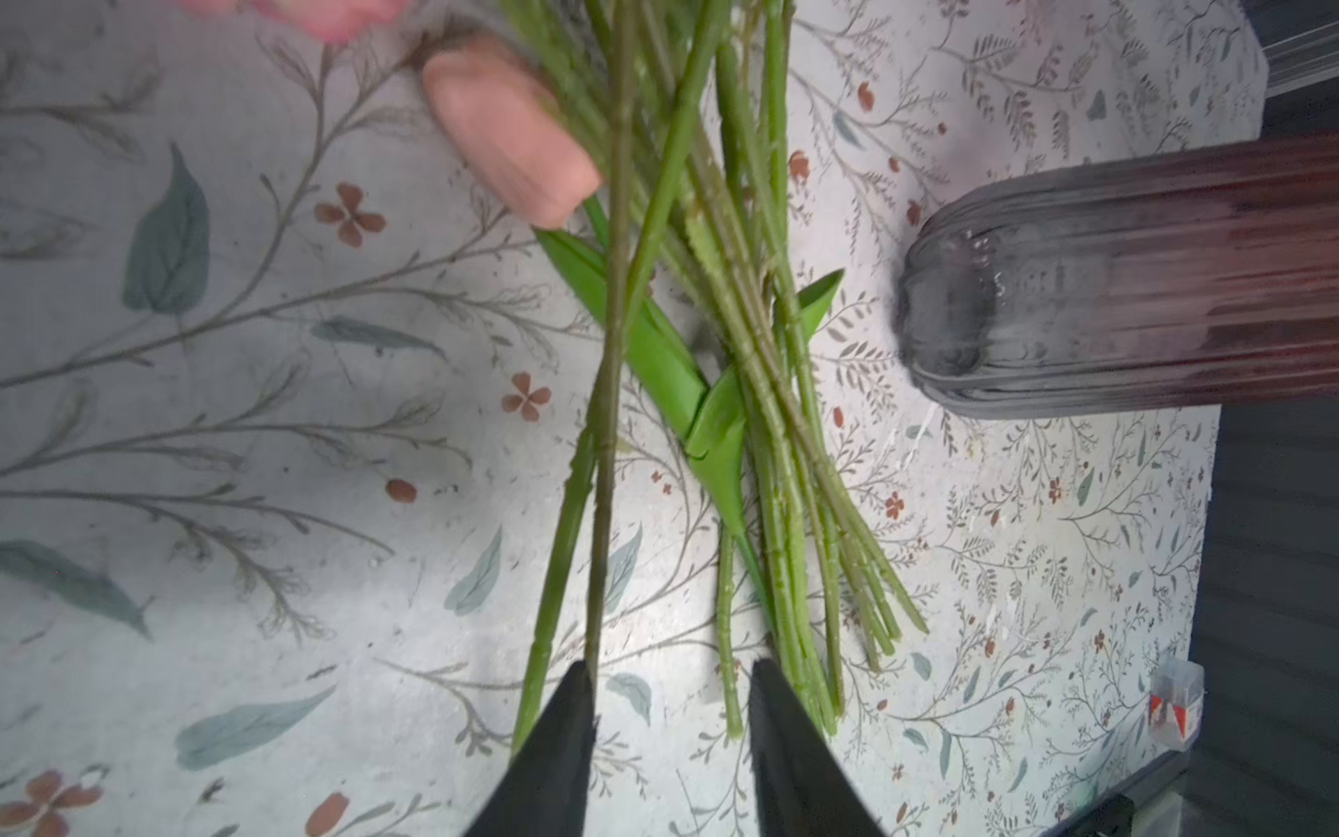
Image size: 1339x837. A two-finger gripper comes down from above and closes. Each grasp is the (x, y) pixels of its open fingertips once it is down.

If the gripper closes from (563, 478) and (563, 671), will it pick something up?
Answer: Yes

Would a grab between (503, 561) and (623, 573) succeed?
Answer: Yes

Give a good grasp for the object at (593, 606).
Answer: [[523, 588], [605, 564]]

